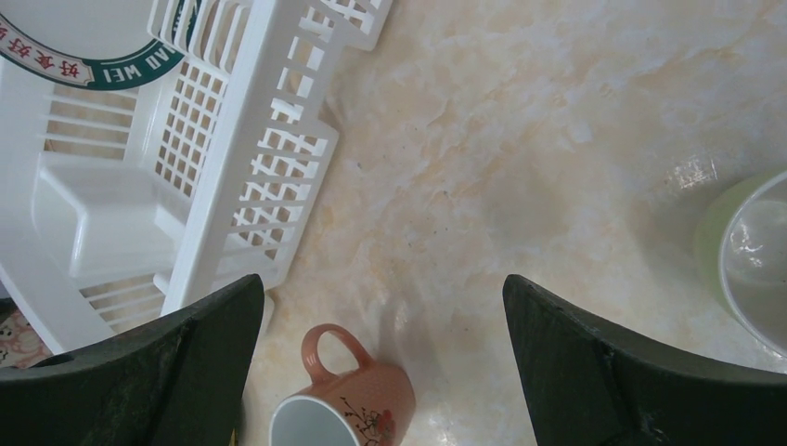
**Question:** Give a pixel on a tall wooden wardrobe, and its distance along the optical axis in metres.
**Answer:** I don't see the tall wooden wardrobe anywhere in the frame.

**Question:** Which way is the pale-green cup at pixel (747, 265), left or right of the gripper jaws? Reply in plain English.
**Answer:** Compared with the jaws, the pale-green cup at pixel (747, 265) is off to the right.

